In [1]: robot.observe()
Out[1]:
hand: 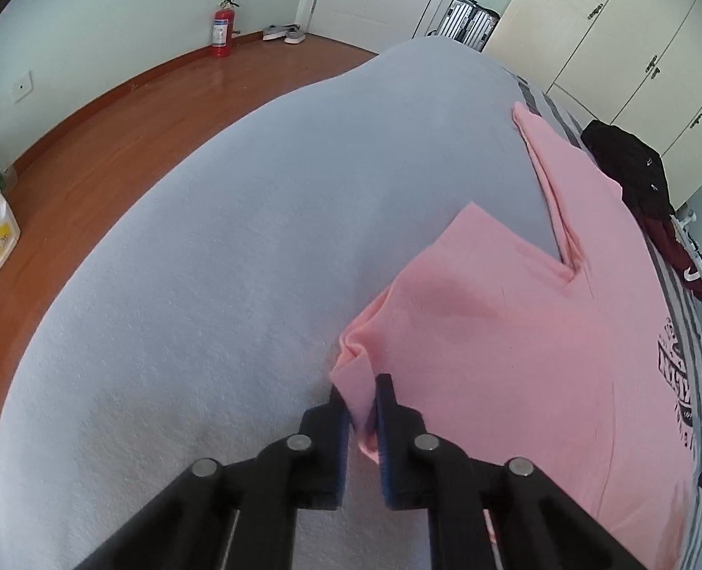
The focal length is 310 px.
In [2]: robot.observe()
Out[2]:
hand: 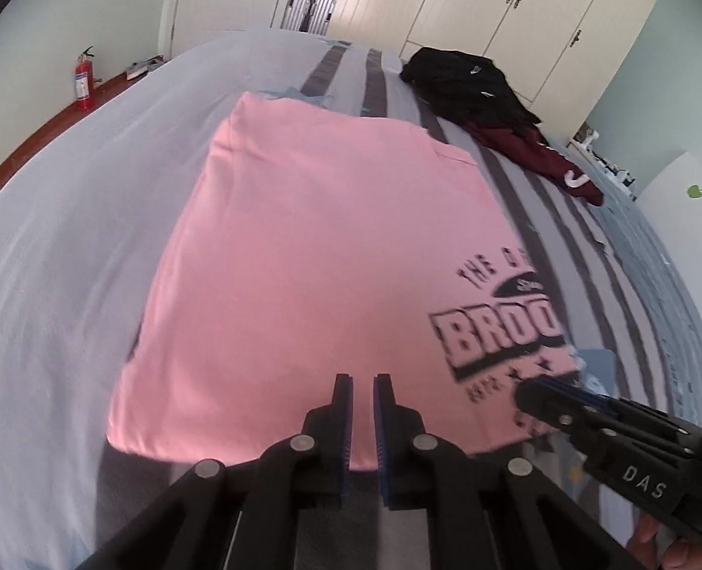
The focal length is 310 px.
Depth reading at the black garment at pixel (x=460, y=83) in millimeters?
457 mm

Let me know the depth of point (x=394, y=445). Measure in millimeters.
75 mm

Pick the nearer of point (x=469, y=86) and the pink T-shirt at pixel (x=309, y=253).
the pink T-shirt at pixel (x=309, y=253)

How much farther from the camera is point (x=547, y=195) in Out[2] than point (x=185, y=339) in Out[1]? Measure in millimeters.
304 mm

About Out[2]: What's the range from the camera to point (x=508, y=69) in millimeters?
1191 mm

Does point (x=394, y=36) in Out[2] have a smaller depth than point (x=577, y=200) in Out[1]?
no

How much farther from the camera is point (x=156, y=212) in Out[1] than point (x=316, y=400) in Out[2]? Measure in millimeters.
32 mm

